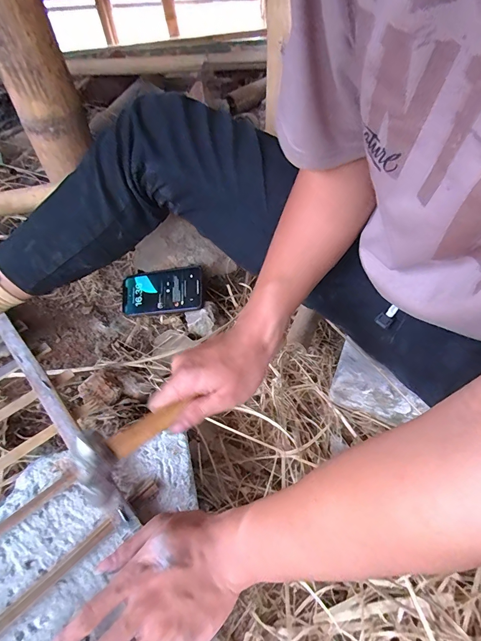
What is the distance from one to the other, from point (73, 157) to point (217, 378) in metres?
0.57

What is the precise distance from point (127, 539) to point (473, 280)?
1.179 ft

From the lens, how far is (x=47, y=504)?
0.34 meters

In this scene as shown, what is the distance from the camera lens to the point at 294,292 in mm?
344

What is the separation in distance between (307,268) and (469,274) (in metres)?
0.15

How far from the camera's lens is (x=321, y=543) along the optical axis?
0.20m

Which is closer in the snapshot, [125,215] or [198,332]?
[125,215]

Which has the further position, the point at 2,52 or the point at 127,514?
the point at 2,52

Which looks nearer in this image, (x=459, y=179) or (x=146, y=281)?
(x=459, y=179)

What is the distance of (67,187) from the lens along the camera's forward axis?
0.49 metres

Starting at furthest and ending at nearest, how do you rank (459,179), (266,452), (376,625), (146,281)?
(146,281), (266,452), (376,625), (459,179)

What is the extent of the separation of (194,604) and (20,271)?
0.48 metres

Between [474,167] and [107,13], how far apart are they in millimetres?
2854

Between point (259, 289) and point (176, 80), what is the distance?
50.87 inches

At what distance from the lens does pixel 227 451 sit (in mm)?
458

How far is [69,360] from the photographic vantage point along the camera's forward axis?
22.15 inches

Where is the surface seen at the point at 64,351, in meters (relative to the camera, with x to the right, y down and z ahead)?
(-0.301, 0.054, 0.574)

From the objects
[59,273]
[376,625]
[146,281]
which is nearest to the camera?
[376,625]

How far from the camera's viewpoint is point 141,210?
0.48 m

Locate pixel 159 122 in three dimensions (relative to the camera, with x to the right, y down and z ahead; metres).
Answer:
(-0.099, -0.242, 0.418)

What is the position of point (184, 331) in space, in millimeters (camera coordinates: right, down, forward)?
(-98, 19, 579)

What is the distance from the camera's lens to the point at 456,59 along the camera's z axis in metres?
0.17

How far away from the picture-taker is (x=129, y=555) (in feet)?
0.96
